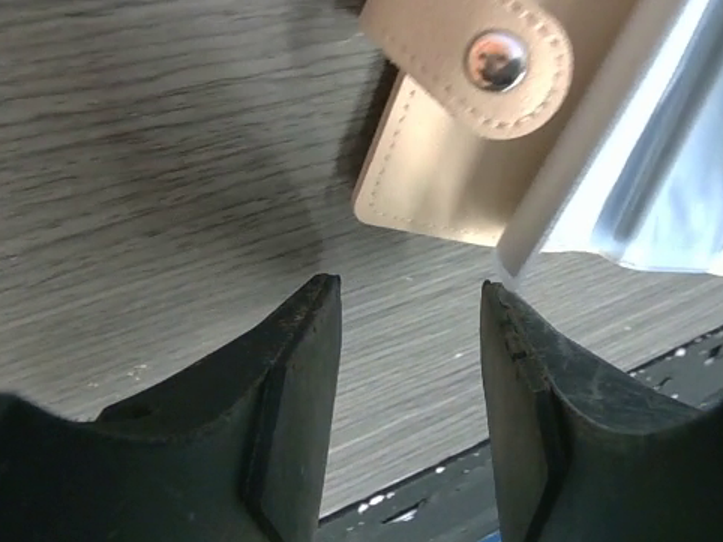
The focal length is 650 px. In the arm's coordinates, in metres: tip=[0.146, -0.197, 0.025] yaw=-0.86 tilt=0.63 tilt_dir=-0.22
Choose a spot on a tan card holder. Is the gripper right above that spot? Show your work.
Tan card holder: at (468, 14)
Where the gripper would land: (377, 260)
Error right in the image: about 0.005 m
Error up in the image: about 0.064 m
Image right, in the arm's axes = (cos(yaw), sin(yaw)) = (cos(-0.86), sin(-0.86)) = (0.652, -0.758)
Image up, in the arm's axes = (-sin(yaw), cos(yaw)) = (0.758, 0.652)
Move = error right * image right + error up * image up = 0.005 * (0.652, -0.758) + 0.064 * (0.758, 0.652) = (0.052, 0.038) m
Goal = tip + move = (0.146, -0.197) + (0.052, 0.038) = (0.198, -0.159) m
Length of the move = sqrt(0.052^2 + 0.038^2) = 0.064 m
Lined up (within 0.02 m)? 0.064 >= 0.02, so no
